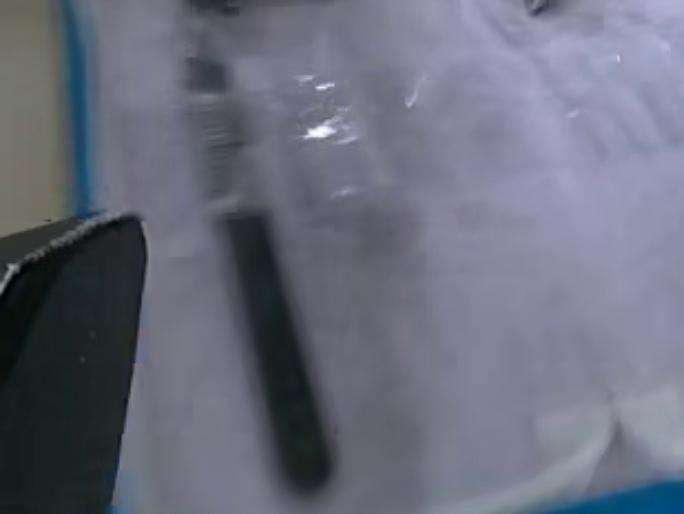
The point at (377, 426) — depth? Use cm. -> 15.3 cm, roughly.
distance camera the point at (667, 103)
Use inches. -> That's 7.8 in.
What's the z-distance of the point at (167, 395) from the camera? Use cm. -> I'd estimate 15.1 cm.
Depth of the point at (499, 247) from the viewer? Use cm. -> Depth: 17.4 cm.
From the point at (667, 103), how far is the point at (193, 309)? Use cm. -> That's roughly 11.9 cm.
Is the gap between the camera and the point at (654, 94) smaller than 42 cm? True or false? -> true
